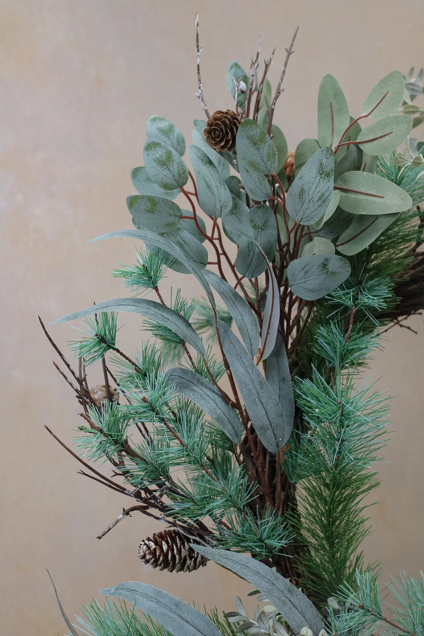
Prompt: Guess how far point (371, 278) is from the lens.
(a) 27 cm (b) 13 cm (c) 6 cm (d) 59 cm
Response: d

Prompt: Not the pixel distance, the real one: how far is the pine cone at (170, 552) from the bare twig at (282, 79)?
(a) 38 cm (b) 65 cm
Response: a

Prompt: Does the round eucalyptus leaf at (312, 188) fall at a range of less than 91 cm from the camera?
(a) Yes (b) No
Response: a

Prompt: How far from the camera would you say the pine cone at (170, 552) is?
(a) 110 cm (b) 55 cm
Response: b

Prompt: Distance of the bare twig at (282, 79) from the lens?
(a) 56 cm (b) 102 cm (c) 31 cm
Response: a

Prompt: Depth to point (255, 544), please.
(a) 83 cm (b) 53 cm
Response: b

